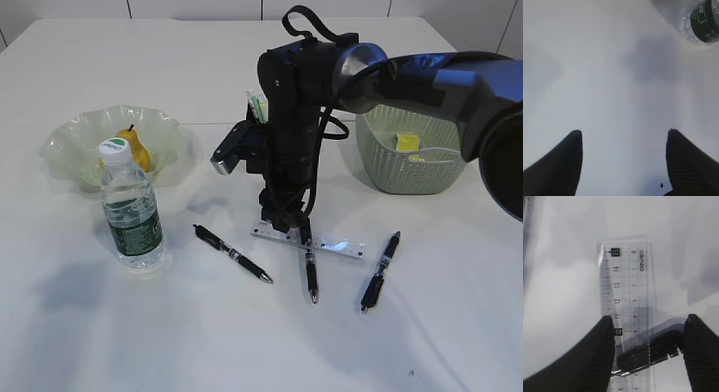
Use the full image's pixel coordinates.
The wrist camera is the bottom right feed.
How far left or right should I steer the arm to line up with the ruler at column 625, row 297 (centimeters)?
That's 1.4 cm to the left.

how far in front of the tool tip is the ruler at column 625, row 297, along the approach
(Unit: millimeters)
That'd be 24 mm.

